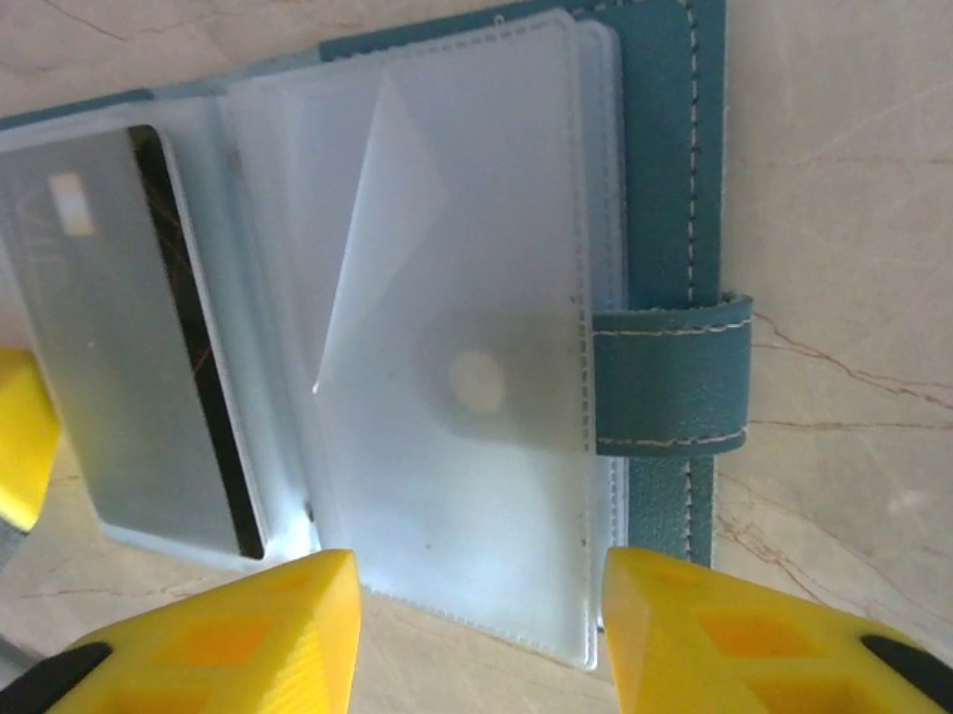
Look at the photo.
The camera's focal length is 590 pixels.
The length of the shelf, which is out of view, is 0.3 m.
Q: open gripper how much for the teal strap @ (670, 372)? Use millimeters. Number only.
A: 22
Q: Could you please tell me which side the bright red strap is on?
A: The strap is on the right side, but it is teal rather than bright red.
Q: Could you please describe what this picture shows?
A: An open teal card holder with clear plastic sleeves, one of them holding a card, lies on a beige veined surface with yellow gripper fingers at the edge of the view.
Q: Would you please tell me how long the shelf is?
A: The shelf is 0.3 m long.
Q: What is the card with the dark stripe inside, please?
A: A clear plastic sleeve.
